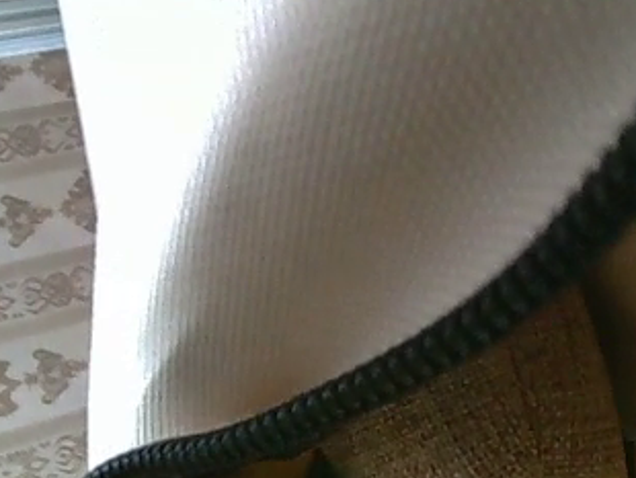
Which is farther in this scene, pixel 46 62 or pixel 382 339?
pixel 46 62

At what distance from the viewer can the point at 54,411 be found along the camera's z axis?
29.53 inches

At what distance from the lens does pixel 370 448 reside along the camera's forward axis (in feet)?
0.266

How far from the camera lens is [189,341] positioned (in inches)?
3.18

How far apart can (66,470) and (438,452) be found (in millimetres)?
723

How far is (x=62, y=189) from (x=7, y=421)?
205mm

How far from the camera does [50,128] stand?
2.588ft

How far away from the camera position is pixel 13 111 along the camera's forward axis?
78.7cm

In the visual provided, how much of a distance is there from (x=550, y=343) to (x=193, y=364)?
0.034m

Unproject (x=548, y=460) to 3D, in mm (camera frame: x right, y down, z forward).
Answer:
(22, 21, 76)

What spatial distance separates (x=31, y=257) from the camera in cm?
76.9

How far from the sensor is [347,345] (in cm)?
7.5

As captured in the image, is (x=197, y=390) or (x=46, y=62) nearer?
(x=197, y=390)

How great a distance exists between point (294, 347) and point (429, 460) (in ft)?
0.057

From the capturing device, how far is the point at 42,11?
30.53 inches

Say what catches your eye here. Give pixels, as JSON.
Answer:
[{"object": "black zip", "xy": [497, 298]}]

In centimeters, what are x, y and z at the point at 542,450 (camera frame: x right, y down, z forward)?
(2.1, 2.0, 7.6)
